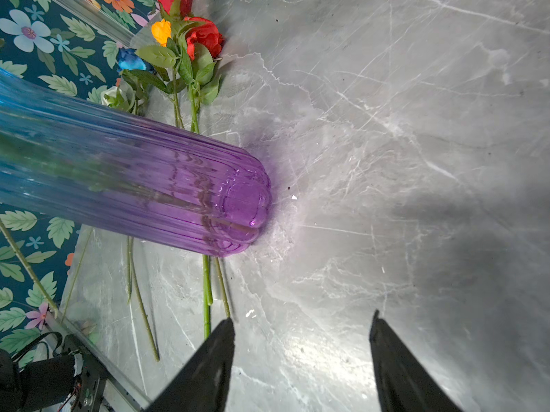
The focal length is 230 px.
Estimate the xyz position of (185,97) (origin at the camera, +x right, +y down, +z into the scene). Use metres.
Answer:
(-0.153, -0.179, 0.417)

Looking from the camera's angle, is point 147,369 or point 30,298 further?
point 30,298

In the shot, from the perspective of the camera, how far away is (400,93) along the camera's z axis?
0.17 m

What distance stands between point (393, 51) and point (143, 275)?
0.42 metres

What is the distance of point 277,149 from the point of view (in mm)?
249

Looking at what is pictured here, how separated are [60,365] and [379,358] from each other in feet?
1.74

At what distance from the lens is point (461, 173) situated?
0.452 feet

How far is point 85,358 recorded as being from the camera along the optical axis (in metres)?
0.42

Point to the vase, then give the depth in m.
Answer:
(169, 192), 0.185 m

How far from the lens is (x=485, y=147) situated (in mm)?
132

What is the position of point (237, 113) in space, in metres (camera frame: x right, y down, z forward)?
(-0.047, -0.116, 0.309)

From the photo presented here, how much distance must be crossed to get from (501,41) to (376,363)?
0.20 meters

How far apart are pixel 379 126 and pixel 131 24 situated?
2.834 ft

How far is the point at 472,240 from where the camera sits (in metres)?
0.13

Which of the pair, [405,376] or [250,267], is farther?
[250,267]

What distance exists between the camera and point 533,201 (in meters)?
0.11

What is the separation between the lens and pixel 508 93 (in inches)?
5.07
